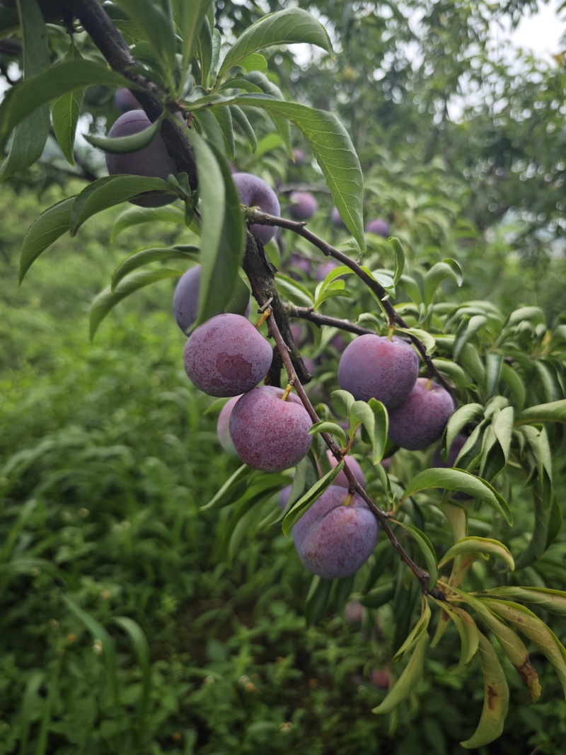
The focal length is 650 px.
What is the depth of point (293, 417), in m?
0.309
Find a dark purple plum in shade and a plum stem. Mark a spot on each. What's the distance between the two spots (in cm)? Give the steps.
Dark purple plum in shade: pixel (142, 158), depth ≈ 33.7 cm
Plum stem: pixel (361, 275), depth ≈ 35.0 cm
Gap in the image plane ≈ 13.0 cm
Depth gap = 35.0 − 33.7 = 1.3 cm
Straight-line distance = √(gap in the image plane² + depth gap²) = √(13.0² + 1.3²) = 13.1 cm
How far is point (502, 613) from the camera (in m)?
0.320
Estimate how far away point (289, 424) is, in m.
0.307
